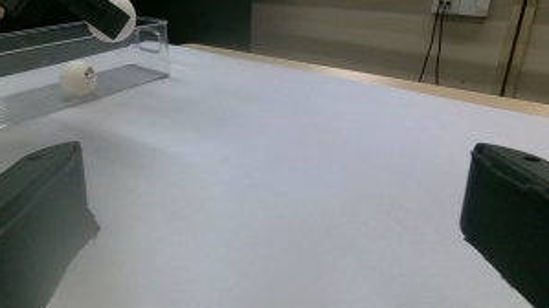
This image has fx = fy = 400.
[request] The white ping-pong ball located at (78, 74) less wide than 0.7 inches?
[reply] No.
[request] Estimate how far from the lens the white ping-pong ball located at (78, 74) is.
[reply] 16.9 inches.
